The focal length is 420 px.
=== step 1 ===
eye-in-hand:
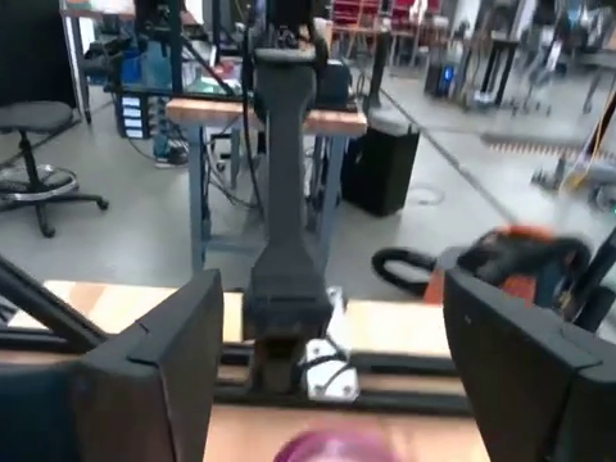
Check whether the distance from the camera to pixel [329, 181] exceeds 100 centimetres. Yes
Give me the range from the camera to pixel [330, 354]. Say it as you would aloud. Forty-seven centimetres
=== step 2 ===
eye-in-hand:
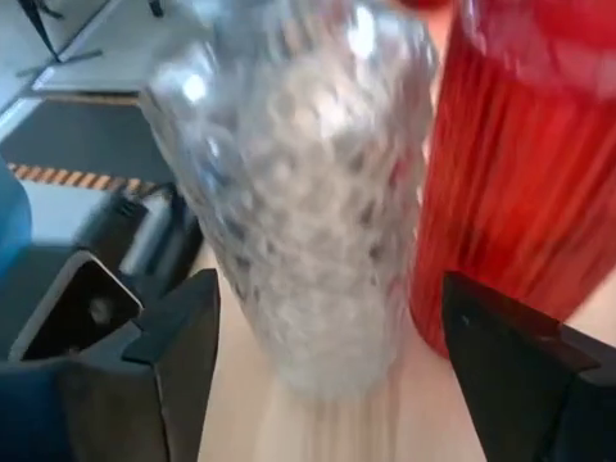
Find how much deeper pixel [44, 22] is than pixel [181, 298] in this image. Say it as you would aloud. Two hundred thirty-four centimetres
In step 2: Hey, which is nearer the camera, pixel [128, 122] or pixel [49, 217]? Pixel [49, 217]
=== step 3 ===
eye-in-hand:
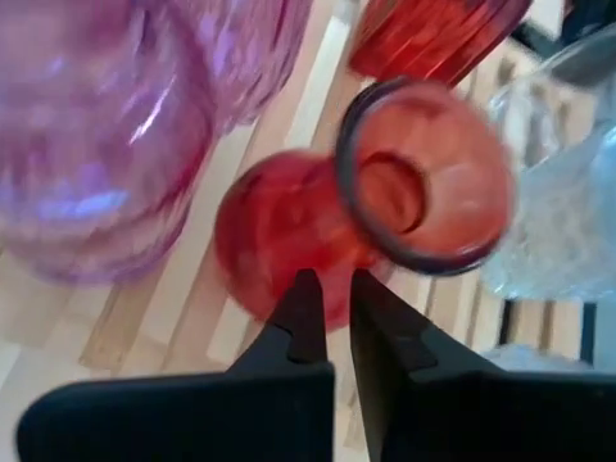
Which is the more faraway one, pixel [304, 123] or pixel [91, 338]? Pixel [304, 123]
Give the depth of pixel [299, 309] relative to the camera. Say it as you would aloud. Eight centimetres
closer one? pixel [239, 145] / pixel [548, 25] Pixel [239, 145]
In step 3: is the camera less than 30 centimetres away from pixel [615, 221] Yes
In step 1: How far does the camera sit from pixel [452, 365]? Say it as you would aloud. Fifty centimetres
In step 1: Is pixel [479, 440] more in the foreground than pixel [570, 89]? Yes
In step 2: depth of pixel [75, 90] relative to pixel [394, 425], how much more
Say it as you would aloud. One hundred seventy-seven centimetres
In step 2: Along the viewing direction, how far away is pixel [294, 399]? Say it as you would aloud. Fifteen centimetres
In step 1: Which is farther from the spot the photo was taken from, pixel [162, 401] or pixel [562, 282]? Pixel [562, 282]
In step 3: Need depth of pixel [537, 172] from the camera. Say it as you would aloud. Nineteen centimetres
